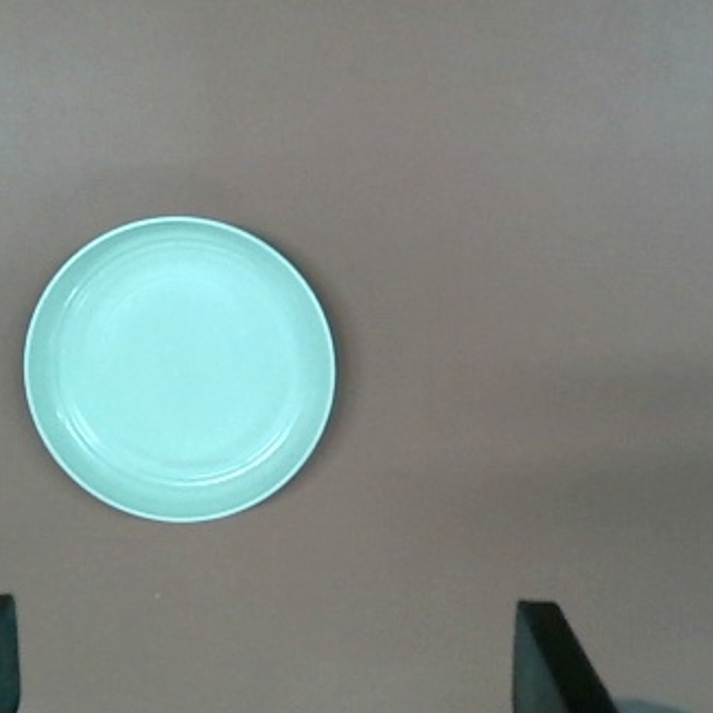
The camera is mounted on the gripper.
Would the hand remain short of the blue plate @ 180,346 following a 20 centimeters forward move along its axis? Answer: yes
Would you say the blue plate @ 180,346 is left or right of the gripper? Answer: left
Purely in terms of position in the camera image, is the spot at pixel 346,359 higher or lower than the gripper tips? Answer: higher
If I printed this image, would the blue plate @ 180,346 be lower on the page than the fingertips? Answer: no
